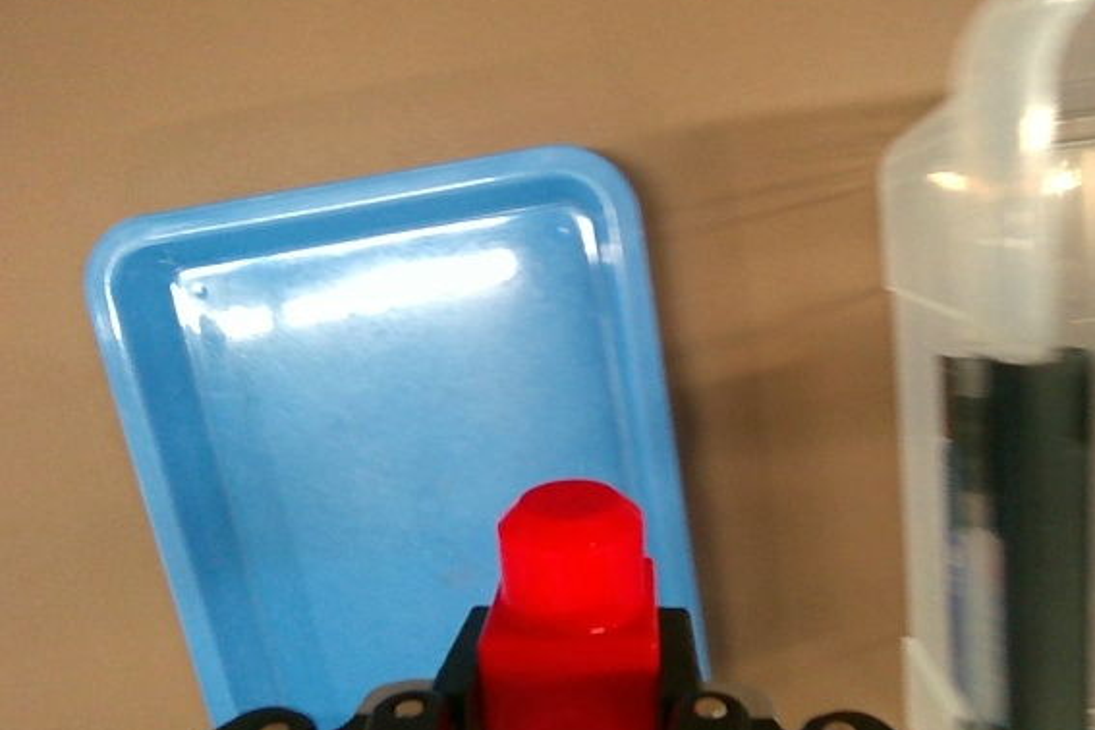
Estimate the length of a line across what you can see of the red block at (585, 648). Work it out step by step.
Real span ≈ 3.2 cm
Edge pixels: (477, 648), (661, 648)
Span in pixels = 661 − 477 = 184 px
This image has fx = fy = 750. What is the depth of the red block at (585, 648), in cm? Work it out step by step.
Depth = focal length × real span ÷ span in pixels = 750 × 3.2 ÷ 184 = 13.0 cm
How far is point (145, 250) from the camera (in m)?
0.35
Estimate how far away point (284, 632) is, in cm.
41.3
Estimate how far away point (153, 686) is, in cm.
42.3
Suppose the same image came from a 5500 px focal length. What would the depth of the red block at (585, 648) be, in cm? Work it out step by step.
Depth = focal length × real span ÷ span in pixels = 5500 × 3.2 ÷ 184 = 95.7 cm
